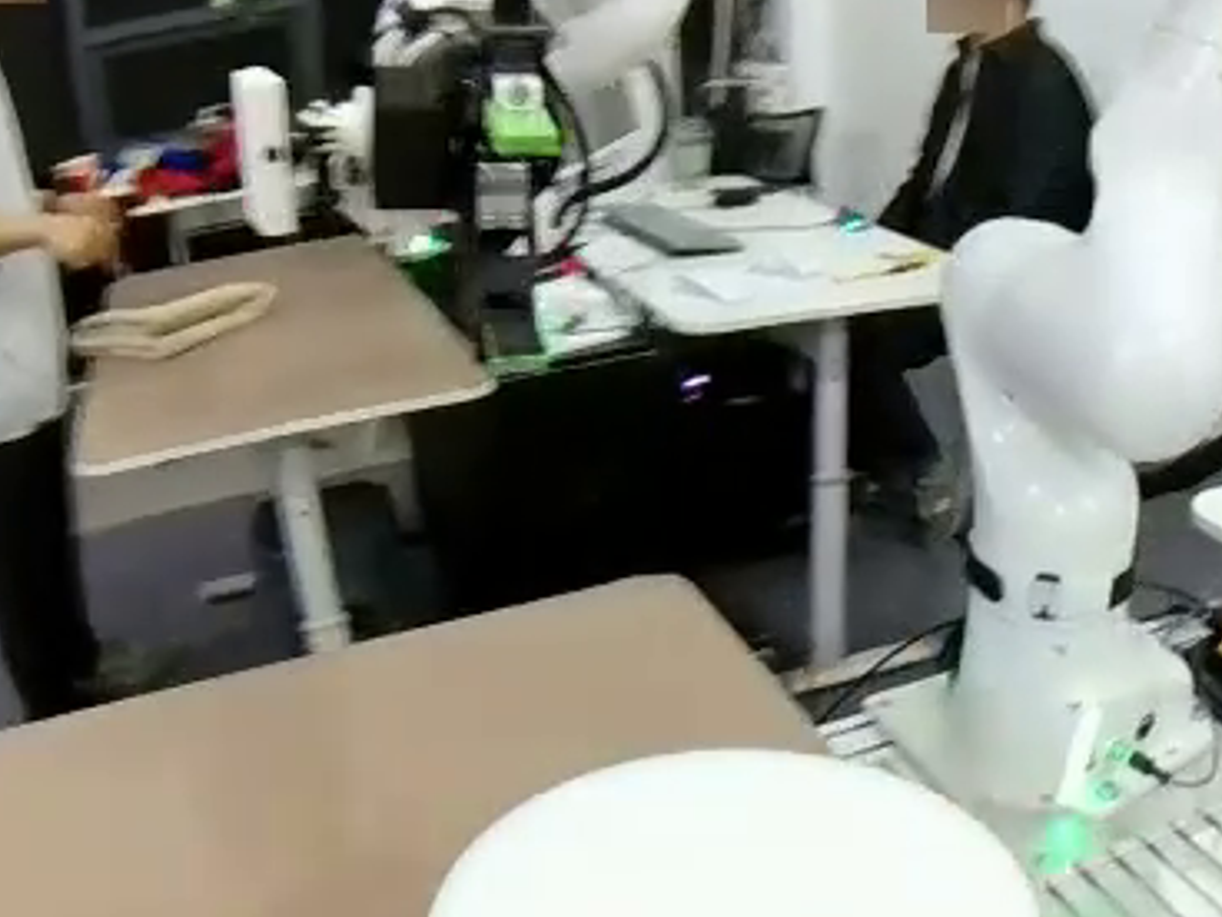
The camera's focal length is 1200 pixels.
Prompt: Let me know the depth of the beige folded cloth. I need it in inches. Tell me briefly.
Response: Measured from the camera, the beige folded cloth is 74.4 inches away.

